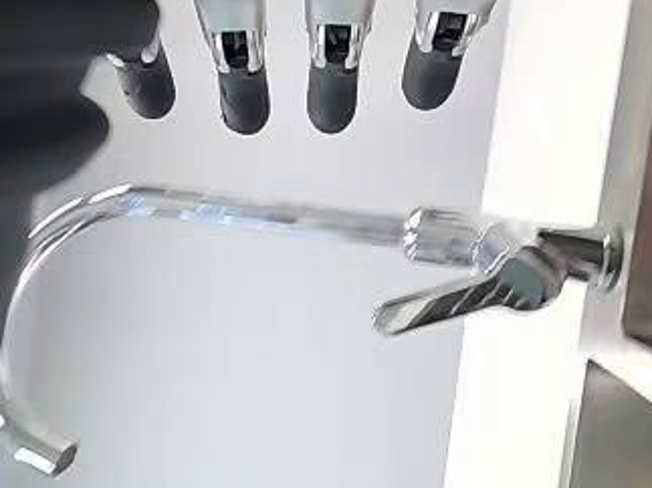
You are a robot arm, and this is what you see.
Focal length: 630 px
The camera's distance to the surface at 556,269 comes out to 39.6cm.
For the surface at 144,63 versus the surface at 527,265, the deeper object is the surface at 527,265.
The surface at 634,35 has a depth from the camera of 44.4cm.
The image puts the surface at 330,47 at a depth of 16.0cm.
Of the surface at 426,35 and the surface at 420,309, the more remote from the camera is the surface at 420,309.
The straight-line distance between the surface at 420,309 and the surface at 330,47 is 24.8cm.
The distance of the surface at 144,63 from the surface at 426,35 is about 8.7cm.
